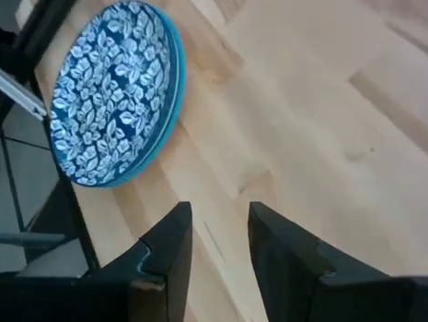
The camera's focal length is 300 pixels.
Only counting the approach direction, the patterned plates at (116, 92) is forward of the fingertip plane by 24.9 centimeters.
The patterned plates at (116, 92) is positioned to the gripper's left.
